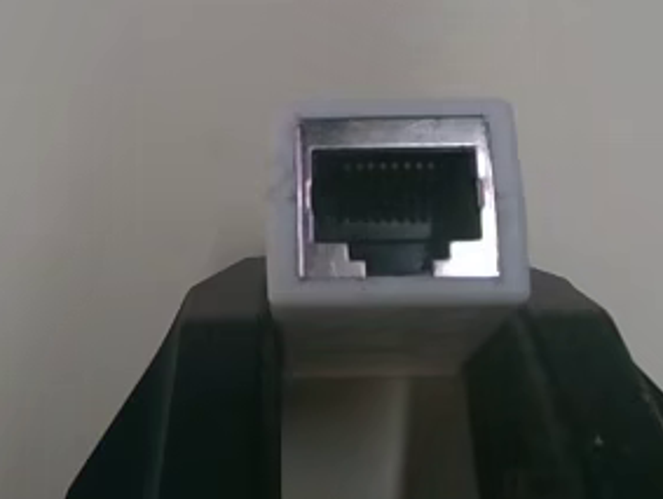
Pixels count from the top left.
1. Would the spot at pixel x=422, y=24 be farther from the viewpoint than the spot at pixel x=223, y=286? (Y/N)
Y
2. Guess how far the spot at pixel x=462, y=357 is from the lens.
Looks like 91 millimetres.
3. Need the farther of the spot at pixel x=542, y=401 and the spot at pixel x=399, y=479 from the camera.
The spot at pixel x=399, y=479, it's more distant.
